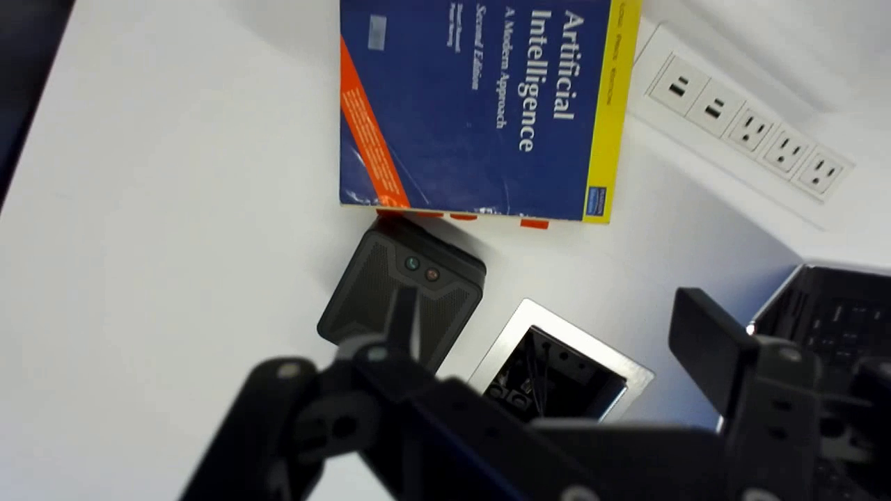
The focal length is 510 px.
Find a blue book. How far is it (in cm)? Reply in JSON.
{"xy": [484, 82], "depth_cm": 43.7}
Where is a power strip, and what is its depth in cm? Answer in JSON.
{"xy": [688, 99], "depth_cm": 47.1}
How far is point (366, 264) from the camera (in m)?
0.462
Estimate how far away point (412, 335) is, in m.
0.131
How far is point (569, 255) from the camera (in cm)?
52.1
